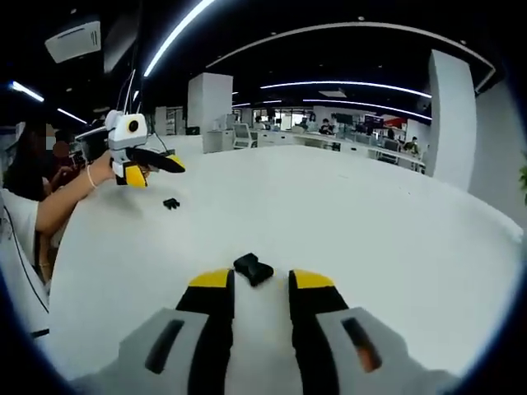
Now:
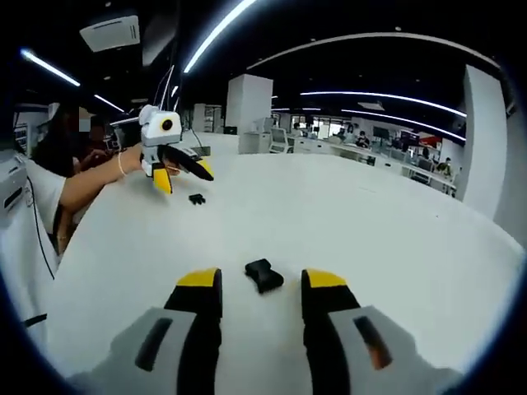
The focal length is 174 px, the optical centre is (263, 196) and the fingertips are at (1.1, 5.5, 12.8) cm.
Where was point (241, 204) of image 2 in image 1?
[216, 203]
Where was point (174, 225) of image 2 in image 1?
[153, 232]
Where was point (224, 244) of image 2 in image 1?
[206, 245]
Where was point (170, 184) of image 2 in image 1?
[144, 180]
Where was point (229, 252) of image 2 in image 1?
[210, 252]
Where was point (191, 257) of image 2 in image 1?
[176, 262]
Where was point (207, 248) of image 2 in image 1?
[190, 251]
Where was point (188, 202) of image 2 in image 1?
[163, 208]
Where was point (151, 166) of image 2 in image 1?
[122, 166]
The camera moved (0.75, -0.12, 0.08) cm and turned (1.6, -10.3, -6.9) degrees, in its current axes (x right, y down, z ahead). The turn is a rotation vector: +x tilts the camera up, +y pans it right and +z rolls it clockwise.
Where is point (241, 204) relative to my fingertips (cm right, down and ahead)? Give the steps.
Match in image 1: (216, 203)
Lens distortion: small
With the camera's turn undone = (216, 203) rotated by (-1.6, 10.3, 6.9) degrees = (247, 204)
Parallax in x = 247 − 241 = 6 px, too small to triangulate
Estimated depth ≈ 25.6 cm
Right of the camera = (x − centre x) × depth ÷ focal length = (241 − 263) × 25.6 ÷ 174 = -3.2 cm
Down from the camera = (y − centre y) × depth ÷ focal length = (204 − 196) × 25.6 ÷ 174 = 1.2 cm
From the fingertips = (right, down, depth) − fingertips = (-3.2, 1.2, 25.6) − (1.1, 5.5, 12.8) = (-4.3, -4.3, 12.8) cm
Is that point where the fingertips would close? no
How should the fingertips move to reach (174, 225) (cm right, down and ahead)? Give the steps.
Match in image 1: (153, 232)
Lens distortion: too large to triangulate
Estimated depth ≈ 18.6 cm
Right of the camera ≈ -10.5 cm
Down from the camera ≈ 3.4 cm
From the fingertips = (right, down, depth) − fingertips = (-10.5, 3.4, 18.6) − (1.1, 5.5, 12.8) = (-11.6, -2.1, 5.8) cm
Is that point where the fingertips would close? no
